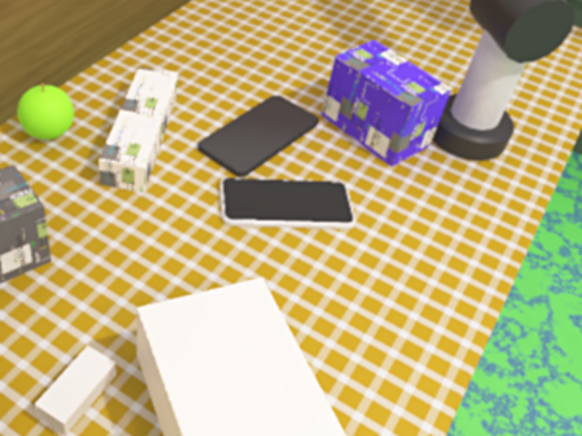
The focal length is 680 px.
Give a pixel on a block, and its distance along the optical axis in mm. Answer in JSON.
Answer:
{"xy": [76, 390], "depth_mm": 538}

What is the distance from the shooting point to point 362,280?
70.0 centimetres

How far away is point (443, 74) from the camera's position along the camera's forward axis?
3.269 ft

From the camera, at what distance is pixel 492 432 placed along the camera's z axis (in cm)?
159.7

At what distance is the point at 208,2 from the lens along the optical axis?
1049 mm

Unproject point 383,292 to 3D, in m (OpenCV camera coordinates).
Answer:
(0.088, 0.074, 0.693)

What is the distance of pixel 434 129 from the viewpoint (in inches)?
33.39

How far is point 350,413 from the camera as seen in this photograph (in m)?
0.593

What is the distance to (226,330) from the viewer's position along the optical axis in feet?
1.786

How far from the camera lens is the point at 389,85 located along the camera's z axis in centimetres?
79.3
